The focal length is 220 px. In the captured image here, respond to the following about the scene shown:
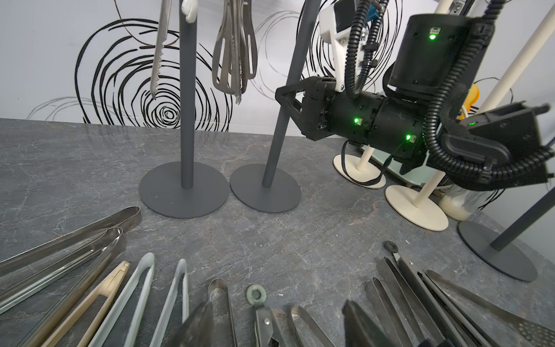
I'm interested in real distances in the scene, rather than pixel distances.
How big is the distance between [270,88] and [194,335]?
592 millimetres

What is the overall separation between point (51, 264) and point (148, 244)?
0.286 feet

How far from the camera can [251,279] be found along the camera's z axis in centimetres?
27.6

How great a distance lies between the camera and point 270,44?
0.55 metres

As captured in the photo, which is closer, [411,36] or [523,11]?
[411,36]

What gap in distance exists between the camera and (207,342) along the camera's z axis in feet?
0.29

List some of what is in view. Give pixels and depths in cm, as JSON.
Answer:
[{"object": "tabletop", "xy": [62, 161], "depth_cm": 35.3}]

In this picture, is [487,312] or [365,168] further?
[365,168]

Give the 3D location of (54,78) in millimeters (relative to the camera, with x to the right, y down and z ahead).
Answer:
(-421, -168, 424)

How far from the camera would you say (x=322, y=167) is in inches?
21.82

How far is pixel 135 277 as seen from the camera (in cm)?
22.7

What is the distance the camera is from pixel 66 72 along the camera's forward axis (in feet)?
1.40

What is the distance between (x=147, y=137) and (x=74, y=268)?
0.956ft

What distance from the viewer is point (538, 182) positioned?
0.619ft

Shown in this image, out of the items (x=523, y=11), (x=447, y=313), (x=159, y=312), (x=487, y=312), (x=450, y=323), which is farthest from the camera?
(x=523, y=11)

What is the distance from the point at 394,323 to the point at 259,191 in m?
0.27

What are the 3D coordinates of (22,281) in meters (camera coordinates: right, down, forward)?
(-0.239, 0.095, 0.202)

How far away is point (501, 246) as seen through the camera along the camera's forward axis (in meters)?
0.44
